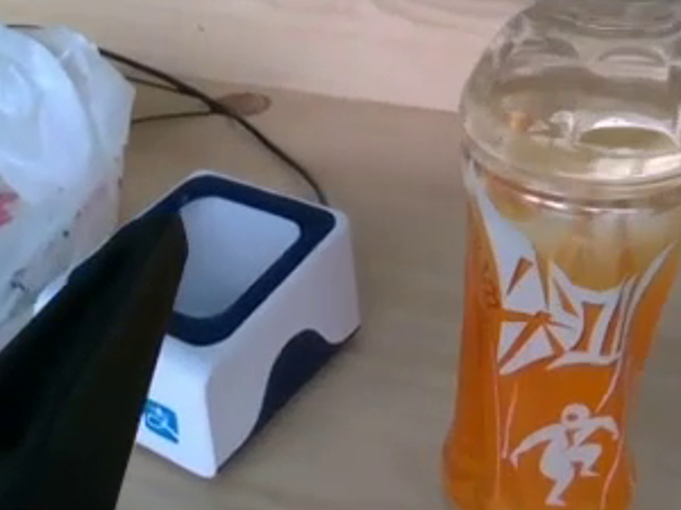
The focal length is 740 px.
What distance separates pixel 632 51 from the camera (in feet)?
0.523

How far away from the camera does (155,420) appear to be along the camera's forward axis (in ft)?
0.977

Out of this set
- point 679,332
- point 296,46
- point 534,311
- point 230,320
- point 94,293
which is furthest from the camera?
point 296,46

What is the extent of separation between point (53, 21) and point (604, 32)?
2.084 ft

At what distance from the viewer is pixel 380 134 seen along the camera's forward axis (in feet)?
1.807

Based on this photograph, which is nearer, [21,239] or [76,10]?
[21,239]

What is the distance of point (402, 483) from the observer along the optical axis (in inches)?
11.54

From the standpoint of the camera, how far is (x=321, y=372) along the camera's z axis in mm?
349

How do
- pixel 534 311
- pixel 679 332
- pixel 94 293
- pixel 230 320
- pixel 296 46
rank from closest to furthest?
pixel 94 293 → pixel 534 311 → pixel 230 320 → pixel 679 332 → pixel 296 46

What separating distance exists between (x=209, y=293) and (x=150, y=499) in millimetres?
83

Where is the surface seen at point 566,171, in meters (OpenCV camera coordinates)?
(0.052, -0.019, 0.166)

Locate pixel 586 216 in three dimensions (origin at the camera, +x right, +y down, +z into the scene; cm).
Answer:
(5.8, -0.9, 16.9)

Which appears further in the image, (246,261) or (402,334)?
(402,334)

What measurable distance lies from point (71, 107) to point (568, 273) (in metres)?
0.382

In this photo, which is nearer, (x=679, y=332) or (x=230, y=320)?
(x=230, y=320)

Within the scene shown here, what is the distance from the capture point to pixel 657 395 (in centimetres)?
31.8

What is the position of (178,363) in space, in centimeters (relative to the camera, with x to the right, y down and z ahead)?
(-5.8, 3.9, 27.5)

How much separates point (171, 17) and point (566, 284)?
1.744 feet

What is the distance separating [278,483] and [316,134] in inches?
12.53

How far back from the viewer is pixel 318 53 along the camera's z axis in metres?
0.593

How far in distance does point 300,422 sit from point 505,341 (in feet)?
0.475

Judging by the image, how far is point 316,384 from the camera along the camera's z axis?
342mm

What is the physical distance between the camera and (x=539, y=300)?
190mm
